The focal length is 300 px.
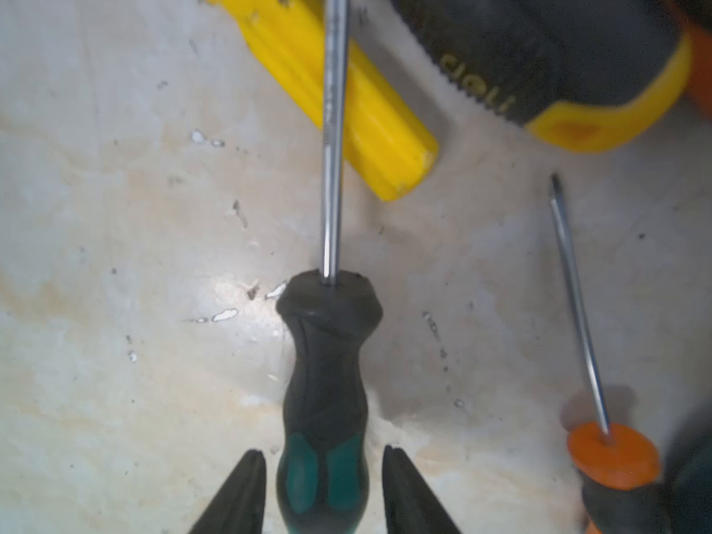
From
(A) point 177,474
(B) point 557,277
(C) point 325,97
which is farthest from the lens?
(A) point 177,474

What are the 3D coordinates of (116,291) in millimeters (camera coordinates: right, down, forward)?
(-84, 8, 96)

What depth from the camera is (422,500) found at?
69mm

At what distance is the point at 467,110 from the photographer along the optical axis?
8.0 centimetres

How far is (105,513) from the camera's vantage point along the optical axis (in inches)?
4.99

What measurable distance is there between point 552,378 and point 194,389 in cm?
12.3

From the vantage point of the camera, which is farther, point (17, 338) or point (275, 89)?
point (17, 338)

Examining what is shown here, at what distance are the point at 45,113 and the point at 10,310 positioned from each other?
72mm

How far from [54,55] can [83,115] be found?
15 millimetres

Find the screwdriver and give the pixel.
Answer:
[322,416]

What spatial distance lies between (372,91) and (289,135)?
28mm

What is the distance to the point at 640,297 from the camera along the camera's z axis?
0.09 metres

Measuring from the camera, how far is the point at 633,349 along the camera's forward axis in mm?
95

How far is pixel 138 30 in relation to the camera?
0.08 m

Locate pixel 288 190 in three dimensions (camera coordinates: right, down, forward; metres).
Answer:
(-0.020, -0.020, 0.086)

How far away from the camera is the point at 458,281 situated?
92 mm

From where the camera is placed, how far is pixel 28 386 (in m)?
0.11

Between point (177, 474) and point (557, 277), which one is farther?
point (177, 474)
